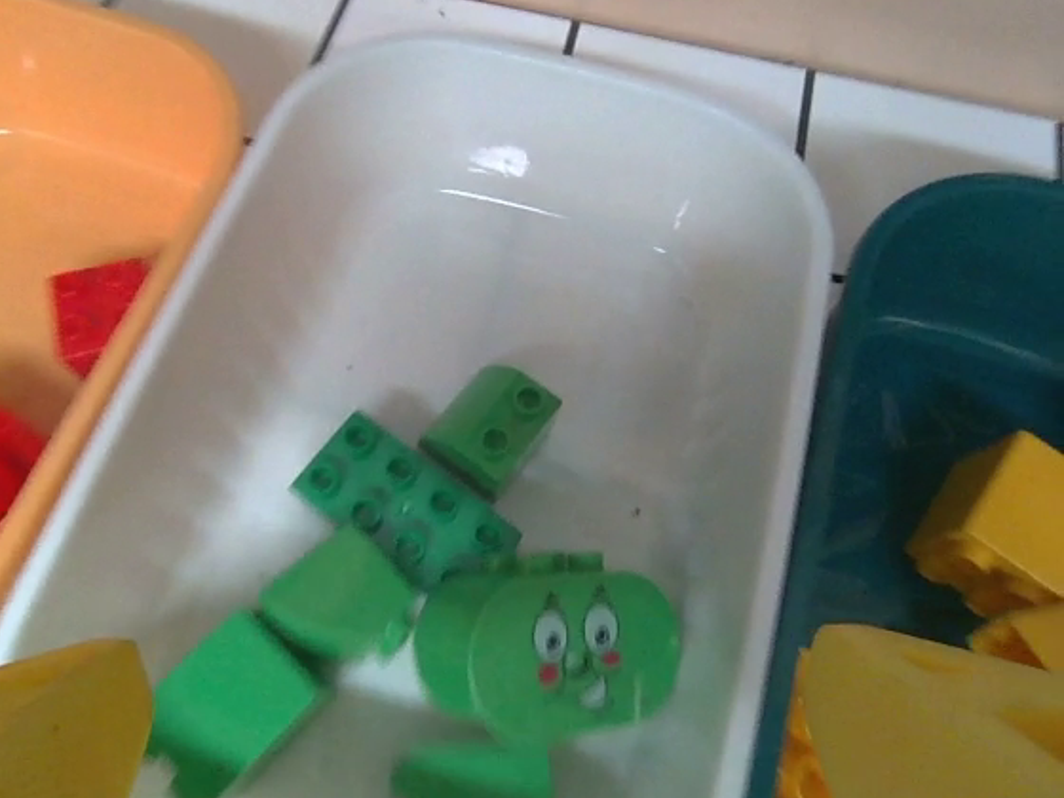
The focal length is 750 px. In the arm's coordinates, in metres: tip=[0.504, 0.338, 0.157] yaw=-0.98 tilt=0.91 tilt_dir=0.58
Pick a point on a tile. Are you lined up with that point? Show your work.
Tile: pixel (255, 10)
Spot straight below the gripper: (469, 712)
Gap right in the picture: about -0.087 m
Gap up in the picture: about 0.281 m
Picture right, in the arm's axes = (cos(yaw), sin(yaw)) = (cos(-0.98), sin(-0.98)) = (0.557, -0.830)
Picture up, in the arm's axes = (-sin(yaw), cos(yaw)) = (0.830, 0.557)
Move = gap right * picture right + gap up * picture up = -0.087 * (0.557, -0.830) + 0.281 * (0.830, 0.557) = (0.185, 0.229) m
Target = tip + move = (0.504, 0.338) + (0.185, 0.229) = (0.689, 0.567) m
Distance to move = sqrt(0.185^2 + 0.229^2) = 0.294 m
Lined up (within 0.02 m)? 0.294 >= 0.02, so no
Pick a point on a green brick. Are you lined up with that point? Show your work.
Green brick: pixel (491, 428)
Spot straight below the gripper: (469, 712)
Gap right in the picture: about 0.007 m
Gap up in the picture: about 0.076 m
Picture right, in the arm's axes = (cos(yaw), sin(yaw)) = (cos(-0.98), sin(-0.98)) = (0.557, -0.830)
Picture up, in the arm's axes = (-sin(yaw), cos(yaw)) = (0.830, 0.557)
Move = gap right * picture right + gap up * picture up = 0.007 * (0.557, -0.830) + 0.076 * (0.830, 0.557) = (0.067, 0.037) m
Target = tip + move = (0.504, 0.338) + (0.067, 0.037) = (0.571, 0.375) m
Distance to move = sqrt(0.067^2 + 0.037^2) = 0.077 m
Lined up (within 0.02 m)? 0.077 >= 0.02, so no
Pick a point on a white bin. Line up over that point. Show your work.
White bin: pixel (445, 208)
Spot straight below the gripper: (469, 712)
Gap right in the picture: about -0.006 m
Gap up in the picture: about 0.173 m
Picture right, in the arm's axes = (cos(yaw), sin(yaw)) = (cos(-0.98), sin(-0.98)) = (0.557, -0.830)
Picture up, in the arm's axes = (-sin(yaw), cos(yaw)) = (0.830, 0.557)
Move = gap right * picture right + gap up * picture up = -0.006 * (0.557, -0.830) + 0.173 * (0.830, 0.557) = (0.140, 0.101) m
Target = tip + move = (0.504, 0.338) + (0.140, 0.101) = (0.644, 0.439) m
Distance to move = sqrt(0.140^2 + 0.101^2) = 0.173 m
Already lined up (within 0.02 m)? 0.173 >= 0.02, so no
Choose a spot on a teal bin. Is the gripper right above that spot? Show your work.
Teal bin: pixel (943, 360)
Spot straight below the gripper: (469, 712)
Gap right in the picture: about 0.164 m
Gap up in the picture: about 0.110 m
Picture right, in the arm's axes = (cos(yaw), sin(yaw)) = (cos(-0.98), sin(-0.98)) = (0.557, -0.830)
Picture up, in the arm's axes = (-sin(yaw), cos(yaw)) = (0.830, 0.557)
Move = gap right * picture right + gap up * picture up = 0.164 * (0.557, -0.830) + 0.110 * (0.830, 0.557) = (0.183, -0.075) m
Target = tip + move = (0.504, 0.338) + (0.183, -0.075) = (0.687, 0.263) m
Distance to move = sqrt(0.183^2 + (-0.075)^2) = 0.198 m
Lined up (within 0.02 m)? 0.198 >= 0.02, so no
